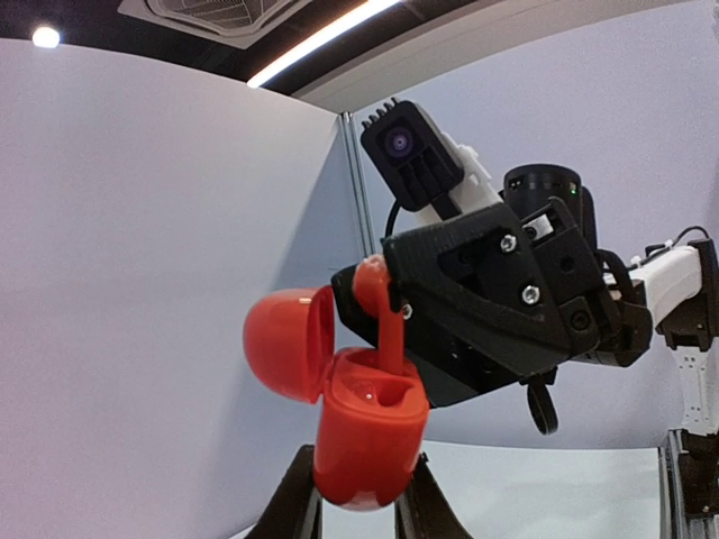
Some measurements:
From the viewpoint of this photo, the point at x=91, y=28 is 160.2 cm away.
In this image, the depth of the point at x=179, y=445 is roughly 56.2 cm.
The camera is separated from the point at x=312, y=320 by 7.7 cm.
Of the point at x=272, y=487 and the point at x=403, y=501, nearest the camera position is the point at x=403, y=501.
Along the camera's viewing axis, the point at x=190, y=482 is 56.1 cm out.
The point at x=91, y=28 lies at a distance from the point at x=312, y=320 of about 260.3 cm.
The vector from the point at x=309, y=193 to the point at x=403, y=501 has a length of 88.2 cm.
